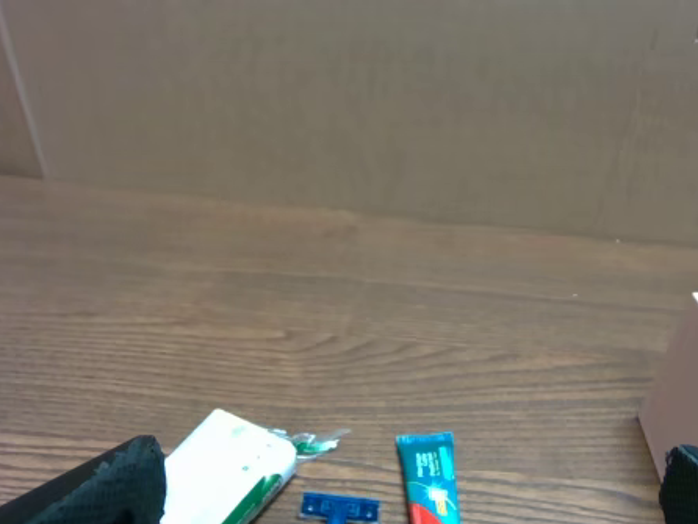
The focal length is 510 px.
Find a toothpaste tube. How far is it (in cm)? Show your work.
Location: (424, 451)
Endpoints: (407, 501), (458, 496)
Apparent size = √((458 - 407)² + (501 - 496)²) = 51 px
Actual size ≈ 2.7 cm
Depth = focal length × actual size / apparent size = 510 × 2.7 / 51 = 27.0 cm
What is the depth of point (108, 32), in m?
0.510
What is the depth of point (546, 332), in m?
0.439
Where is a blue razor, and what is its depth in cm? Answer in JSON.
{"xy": [345, 510], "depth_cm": 26.0}
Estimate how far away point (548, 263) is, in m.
0.550
